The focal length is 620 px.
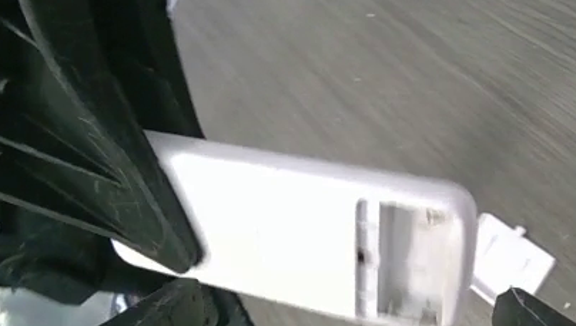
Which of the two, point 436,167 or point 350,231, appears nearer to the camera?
point 350,231

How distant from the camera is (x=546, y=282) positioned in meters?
0.280

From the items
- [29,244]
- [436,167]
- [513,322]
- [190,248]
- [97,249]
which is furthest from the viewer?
[97,249]

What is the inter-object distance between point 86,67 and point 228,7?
39.9 centimetres

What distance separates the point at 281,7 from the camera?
50.7cm

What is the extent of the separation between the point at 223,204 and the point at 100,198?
0.142ft

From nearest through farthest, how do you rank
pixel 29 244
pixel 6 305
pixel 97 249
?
1. pixel 29 244
2. pixel 97 249
3. pixel 6 305

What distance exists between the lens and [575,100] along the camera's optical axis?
294 mm

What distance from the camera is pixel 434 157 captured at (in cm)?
35.3

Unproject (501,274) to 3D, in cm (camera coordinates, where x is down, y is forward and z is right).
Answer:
(5.6, 29.8, 10.8)

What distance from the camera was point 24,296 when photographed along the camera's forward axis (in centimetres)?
77.5

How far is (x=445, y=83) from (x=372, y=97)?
5.7 cm

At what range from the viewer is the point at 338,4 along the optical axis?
45.3 centimetres

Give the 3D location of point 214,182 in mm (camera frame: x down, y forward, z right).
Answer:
(7, 203, -23)

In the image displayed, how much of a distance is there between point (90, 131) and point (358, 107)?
240mm

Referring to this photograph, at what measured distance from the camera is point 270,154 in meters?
0.199

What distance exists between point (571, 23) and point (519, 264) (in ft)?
0.413

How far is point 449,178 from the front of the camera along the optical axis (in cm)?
34.0

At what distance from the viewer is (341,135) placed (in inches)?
16.43

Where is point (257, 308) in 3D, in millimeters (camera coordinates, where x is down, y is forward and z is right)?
(104, 439, -21)

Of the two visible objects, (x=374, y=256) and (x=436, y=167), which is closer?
(x=374, y=256)

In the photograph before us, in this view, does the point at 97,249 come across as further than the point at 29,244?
Yes
